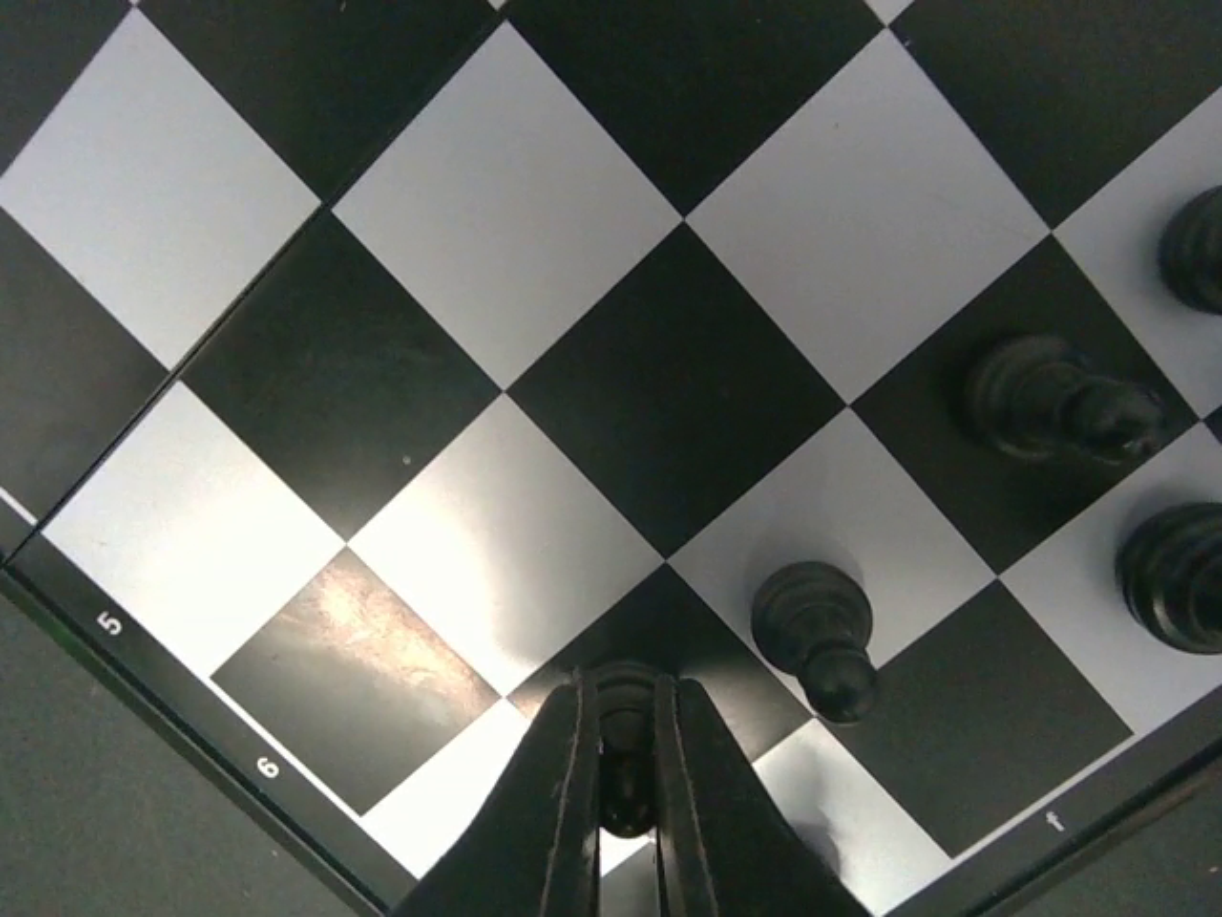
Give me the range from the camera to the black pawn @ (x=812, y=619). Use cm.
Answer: I'd say 9.4 centimetres.
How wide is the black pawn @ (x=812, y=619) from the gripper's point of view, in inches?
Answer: 0.5 inches, roughly.
